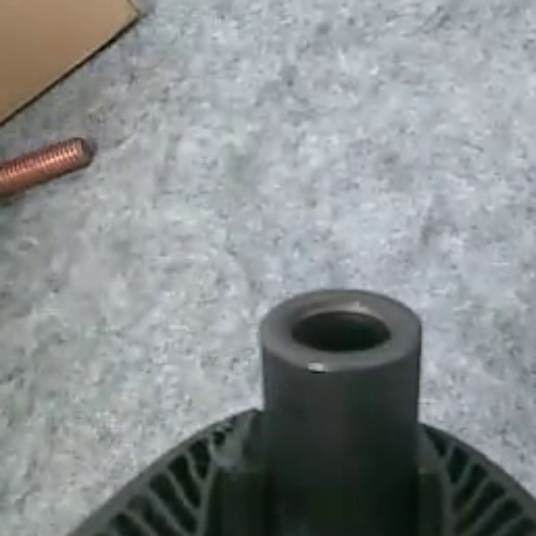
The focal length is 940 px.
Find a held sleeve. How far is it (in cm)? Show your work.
Position in the image: (338, 393)
Edges: (265, 448), (416, 448)
Size in the image = 416 - 265 = 151 px
True size ~ 1.9 cm
Depth = focal length * true size / size in the image = 940 * 1.9 / 151 = 11.8 cm
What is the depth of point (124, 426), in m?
0.254
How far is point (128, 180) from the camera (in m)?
0.286
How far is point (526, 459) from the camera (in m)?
0.223
